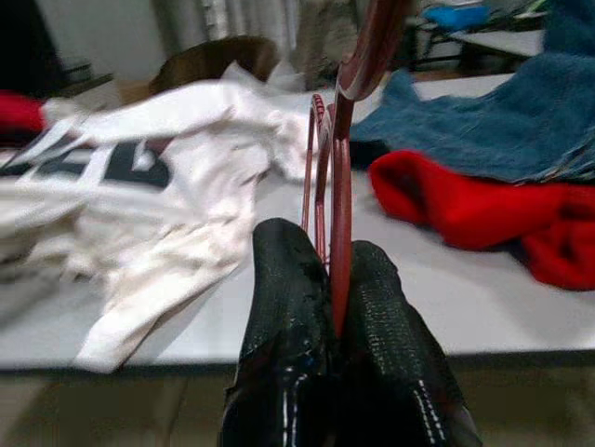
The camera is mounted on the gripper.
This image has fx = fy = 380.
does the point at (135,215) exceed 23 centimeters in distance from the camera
Yes.
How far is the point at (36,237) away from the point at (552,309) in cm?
They're about 37.8 centimeters apart.
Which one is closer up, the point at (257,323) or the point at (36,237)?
The closer one is the point at (257,323).
